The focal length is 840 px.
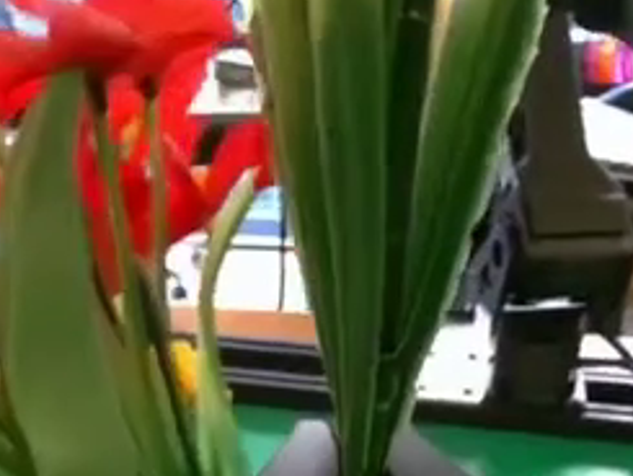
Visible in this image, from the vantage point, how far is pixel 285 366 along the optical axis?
1.957 feet

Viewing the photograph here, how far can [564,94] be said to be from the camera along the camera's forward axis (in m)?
0.521

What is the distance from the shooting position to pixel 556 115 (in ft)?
1.697

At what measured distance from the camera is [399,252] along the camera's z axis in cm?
8.9

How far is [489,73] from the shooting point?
3.48 inches

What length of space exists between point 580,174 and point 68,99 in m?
0.449

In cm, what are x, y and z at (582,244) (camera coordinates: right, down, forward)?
(15.5, 0.5, 49.9)

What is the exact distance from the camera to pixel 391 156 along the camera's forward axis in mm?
87

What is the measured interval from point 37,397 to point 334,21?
5.6 centimetres

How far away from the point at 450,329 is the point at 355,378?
0.576 metres

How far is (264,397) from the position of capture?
22.46 inches

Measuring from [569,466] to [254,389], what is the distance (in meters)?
0.211

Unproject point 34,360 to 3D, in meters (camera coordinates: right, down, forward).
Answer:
(-0.034, 0.015, 0.100)

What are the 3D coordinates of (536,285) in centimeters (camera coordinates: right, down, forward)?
(13.3, 3.0, 51.3)

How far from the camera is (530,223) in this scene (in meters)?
0.501

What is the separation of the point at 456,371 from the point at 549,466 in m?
0.106

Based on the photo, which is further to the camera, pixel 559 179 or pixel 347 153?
pixel 559 179

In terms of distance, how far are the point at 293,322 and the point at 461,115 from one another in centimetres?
60.2

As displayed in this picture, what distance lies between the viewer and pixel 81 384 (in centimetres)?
10.1
